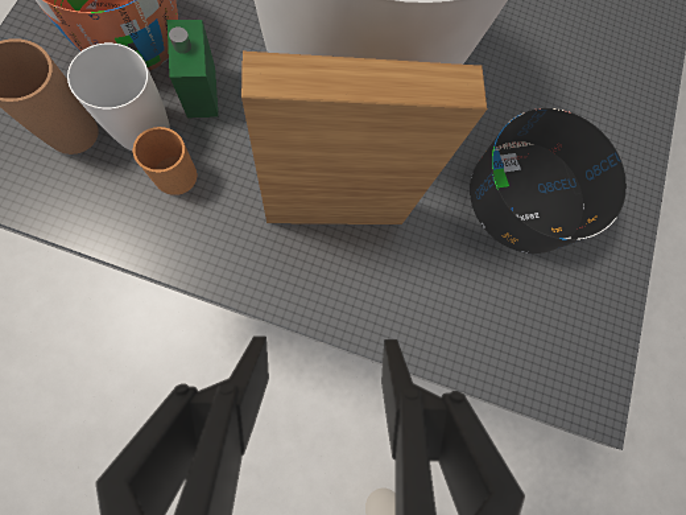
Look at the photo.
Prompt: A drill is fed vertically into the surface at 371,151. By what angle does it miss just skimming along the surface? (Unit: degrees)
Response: 0

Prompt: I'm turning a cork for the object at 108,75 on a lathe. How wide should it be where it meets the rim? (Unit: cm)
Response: 6.6

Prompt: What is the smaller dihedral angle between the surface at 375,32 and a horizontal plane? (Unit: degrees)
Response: 88

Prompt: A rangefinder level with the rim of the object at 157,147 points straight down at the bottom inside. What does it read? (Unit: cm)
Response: 4.8

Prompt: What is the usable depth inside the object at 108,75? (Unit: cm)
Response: 7.3

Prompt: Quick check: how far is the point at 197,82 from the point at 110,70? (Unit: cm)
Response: 8.6

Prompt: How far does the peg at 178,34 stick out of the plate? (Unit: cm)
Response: 1.3

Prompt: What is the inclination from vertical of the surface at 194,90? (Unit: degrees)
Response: 0

